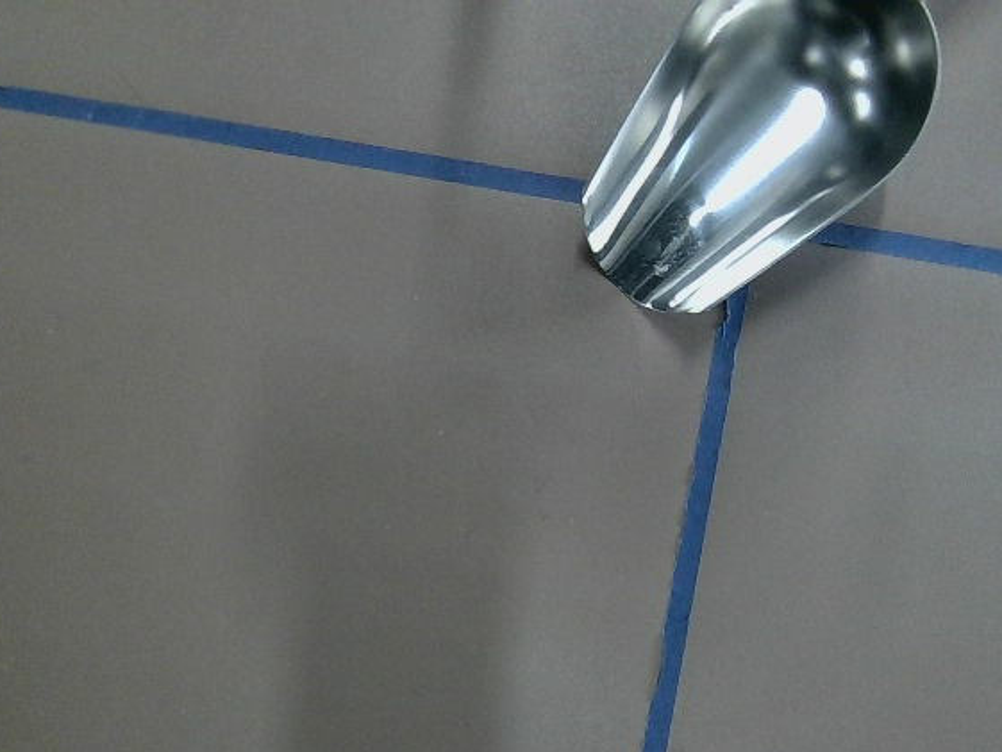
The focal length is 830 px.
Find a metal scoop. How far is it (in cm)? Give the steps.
Pixel: (774, 127)
Opposite edges: (652, 73), (858, 201)
Span in the image = √((858 - 652)² + (201 - 73)²) = 243 px
Physical span ≈ 9.5 cm
Depth = focal length · physical span / span in the image = 830 · 9.5 / 243 = 32.4 cm
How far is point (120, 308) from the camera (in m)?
0.36
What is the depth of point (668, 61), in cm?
32.5
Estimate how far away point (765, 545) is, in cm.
35.2
